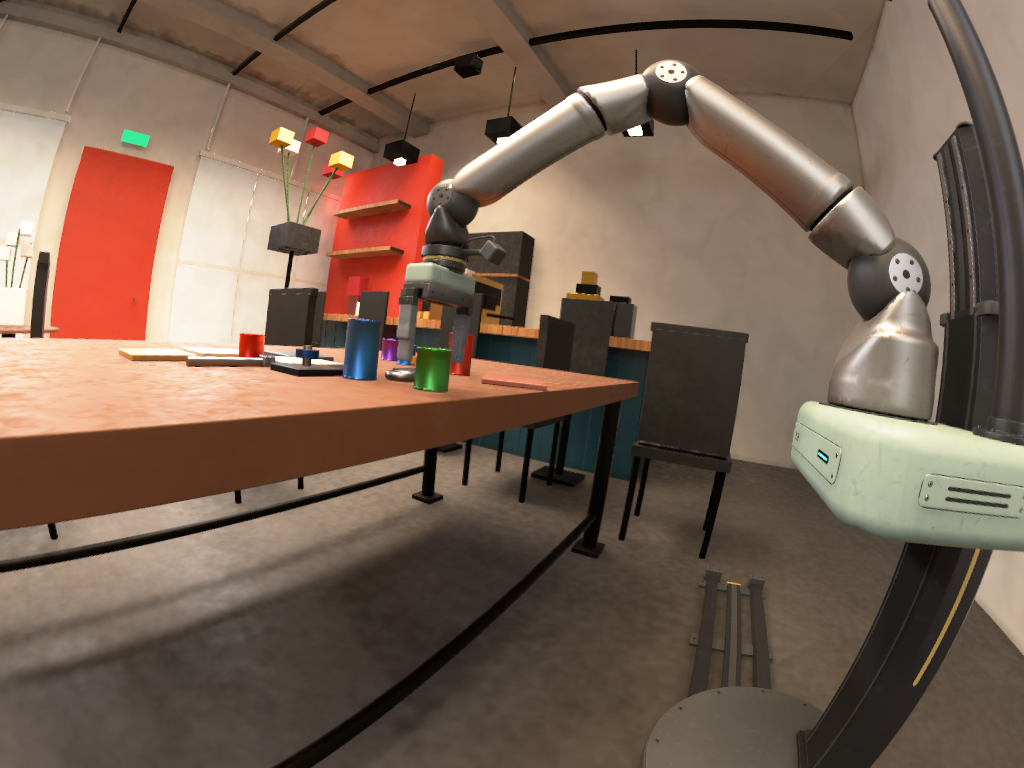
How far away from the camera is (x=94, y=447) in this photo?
0.174 meters

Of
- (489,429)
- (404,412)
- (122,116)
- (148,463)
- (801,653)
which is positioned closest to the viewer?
(148,463)

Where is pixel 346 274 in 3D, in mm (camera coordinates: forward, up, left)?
(5425, 1523, 2302)

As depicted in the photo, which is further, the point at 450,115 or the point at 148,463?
the point at 450,115

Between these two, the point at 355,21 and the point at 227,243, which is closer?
the point at 355,21

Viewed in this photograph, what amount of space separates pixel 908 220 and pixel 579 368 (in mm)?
3086

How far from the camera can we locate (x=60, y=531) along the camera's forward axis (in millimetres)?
867

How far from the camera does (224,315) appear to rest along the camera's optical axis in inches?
176.48

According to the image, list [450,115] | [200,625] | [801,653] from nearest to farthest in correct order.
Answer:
[200,625] → [801,653] → [450,115]

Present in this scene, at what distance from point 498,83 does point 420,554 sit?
5.381m

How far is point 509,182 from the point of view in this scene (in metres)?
0.536

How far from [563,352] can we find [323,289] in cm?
484.7

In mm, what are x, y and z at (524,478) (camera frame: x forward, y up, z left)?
(2255, -514, -68)

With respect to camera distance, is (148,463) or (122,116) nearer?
(148,463)

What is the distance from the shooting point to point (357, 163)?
19.675 ft

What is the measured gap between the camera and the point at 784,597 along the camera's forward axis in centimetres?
130.3

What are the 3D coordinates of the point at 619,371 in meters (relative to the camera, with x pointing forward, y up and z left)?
(2.913, 0.088, -0.760)

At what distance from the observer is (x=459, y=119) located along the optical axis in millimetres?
5425

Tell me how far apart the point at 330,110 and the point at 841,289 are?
273.17 inches

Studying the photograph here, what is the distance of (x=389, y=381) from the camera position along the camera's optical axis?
0.665 meters

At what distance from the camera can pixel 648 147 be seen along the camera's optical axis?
166.06 inches

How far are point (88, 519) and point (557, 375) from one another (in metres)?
2.019

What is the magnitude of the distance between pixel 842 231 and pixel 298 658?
1363mm
